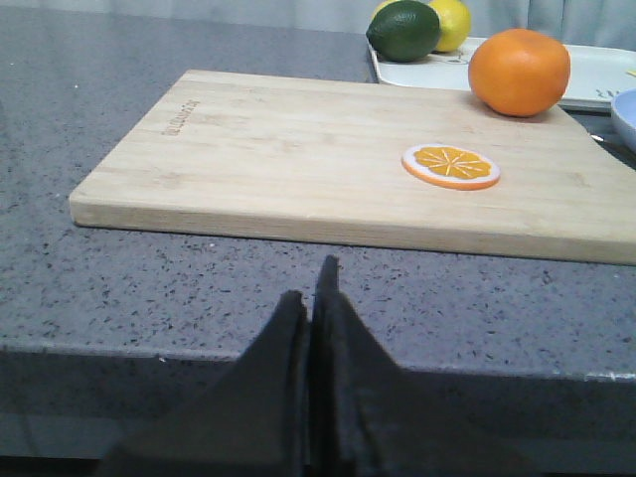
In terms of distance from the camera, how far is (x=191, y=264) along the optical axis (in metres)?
0.23

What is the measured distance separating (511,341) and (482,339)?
0.038 ft

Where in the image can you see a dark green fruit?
[404,28]

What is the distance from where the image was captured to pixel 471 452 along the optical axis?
60 mm

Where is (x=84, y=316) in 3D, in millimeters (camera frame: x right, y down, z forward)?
(-93, 40, 195)

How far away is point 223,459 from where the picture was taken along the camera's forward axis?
0.06 meters

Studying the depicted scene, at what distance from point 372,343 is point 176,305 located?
130mm

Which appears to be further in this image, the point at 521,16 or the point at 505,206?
the point at 521,16

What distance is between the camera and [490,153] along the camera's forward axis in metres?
0.33

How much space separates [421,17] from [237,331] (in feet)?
1.52

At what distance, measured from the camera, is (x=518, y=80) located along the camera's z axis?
0.36 m

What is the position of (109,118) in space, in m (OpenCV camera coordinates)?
(-0.160, -0.075, 0.376)

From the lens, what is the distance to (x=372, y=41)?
1.849ft

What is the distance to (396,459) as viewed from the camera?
0.187ft

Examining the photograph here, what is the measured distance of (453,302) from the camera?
21.7cm

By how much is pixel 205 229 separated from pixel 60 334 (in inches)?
3.24

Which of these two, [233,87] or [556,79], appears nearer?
[556,79]

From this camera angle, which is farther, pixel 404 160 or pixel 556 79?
pixel 556 79
